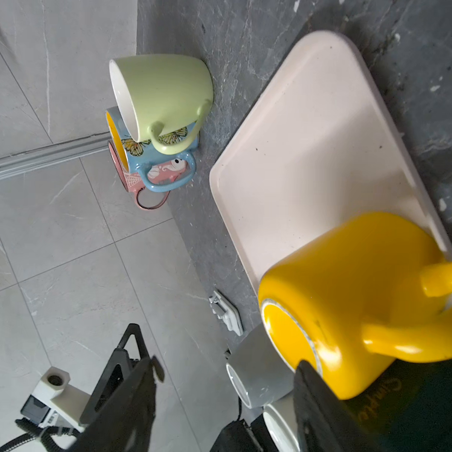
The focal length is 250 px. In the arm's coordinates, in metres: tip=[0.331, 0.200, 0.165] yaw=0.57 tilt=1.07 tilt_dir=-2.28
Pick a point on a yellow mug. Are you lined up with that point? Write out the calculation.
Yellow mug: at (351, 298)
Where the gripper would land, going straight down: (440, 227)
Offset right in the picture ≈ 0.003 m
Offset up in the picture ≈ -0.009 m
Picture right, in the arm's axes = (cos(yaw), sin(yaw)) = (cos(0.57), sin(0.57)) = (0.842, 0.540)
Picture up, in the arm's axes = (-sin(yaw), cos(yaw)) = (-0.540, 0.842)
Move = offset right × picture right + offset up × picture up = 0.003 × (0.842, 0.540) + (-0.009) × (-0.540, 0.842) = (0.007, -0.006) m
Target = tip + move = (0.331, 0.200) + (0.007, -0.006) = (0.338, 0.194) m
Length of the move = √(0.007² + (-0.006)²) = 0.009 m
Lined up (within 0.02 m)? 0.009 < 0.02, so yes
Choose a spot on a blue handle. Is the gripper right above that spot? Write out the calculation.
Blue handle: at (191, 164)
Where the gripper would land, going straight down: (440, 227)
Offset right in the picture ≈ -0.298 m
Offset up in the picture ≈ -0.092 m, ignoring height (the point only appears above the landing spot because of the viewpoint)
Picture right, in the arm's axes = (cos(yaw), sin(yaw)) = (cos(0.57), sin(0.57)) = (0.842, 0.540)
Picture up, in the arm's axes = (-sin(yaw), cos(yaw)) = (-0.540, 0.842)
Move = offset right × picture right + offset up × picture up = -0.298 × (0.842, 0.540) + (-0.092) × (-0.540, 0.842) = (-0.201, -0.238) m
Target = tip + move = (0.331, 0.200) + (-0.201, -0.238) = (0.130, -0.038) m
Length of the move = √((-0.201)² + (-0.238)²) = 0.312 m
Lined up (within 0.02 m)? 0.312 ≥ 0.02, so no
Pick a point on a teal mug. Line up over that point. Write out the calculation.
Teal mug: at (141, 154)
Where the gripper would land, going straight down: (440, 227)
Offset right in the picture ≈ -0.303 m
Offset up in the picture ≈ -0.062 m, ignoring height (the point only appears above the landing spot because of the viewpoint)
Picture right, in the arm's axes = (cos(yaw), sin(yaw)) = (cos(0.57), sin(0.57)) = (0.842, 0.540)
Picture up, in the arm's axes = (-sin(yaw), cos(yaw)) = (-0.540, 0.842)
Move = offset right × picture right + offset up × picture up = -0.303 × (0.842, 0.540) + (-0.062) × (-0.540, 0.842) = (-0.222, -0.216) m
Target = tip + move = (0.331, 0.200) + (-0.222, -0.216) = (0.109, -0.016) m
Length of the move = √((-0.222)² + (-0.216)²) = 0.310 m
Already lined up (within 0.02 m)? 0.310 ≥ 0.02, so no
